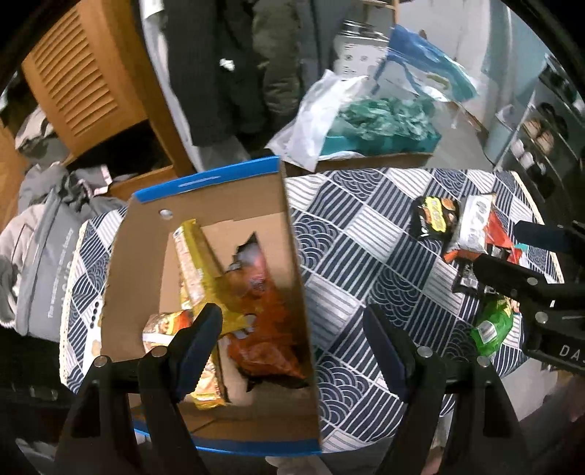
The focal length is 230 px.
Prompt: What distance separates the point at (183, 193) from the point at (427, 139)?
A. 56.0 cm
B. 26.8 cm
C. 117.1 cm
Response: A

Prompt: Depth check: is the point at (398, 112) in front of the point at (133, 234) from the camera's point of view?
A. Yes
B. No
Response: B

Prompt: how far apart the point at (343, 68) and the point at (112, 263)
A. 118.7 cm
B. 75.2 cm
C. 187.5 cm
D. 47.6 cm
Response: B

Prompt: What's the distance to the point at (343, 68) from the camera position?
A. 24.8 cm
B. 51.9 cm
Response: B

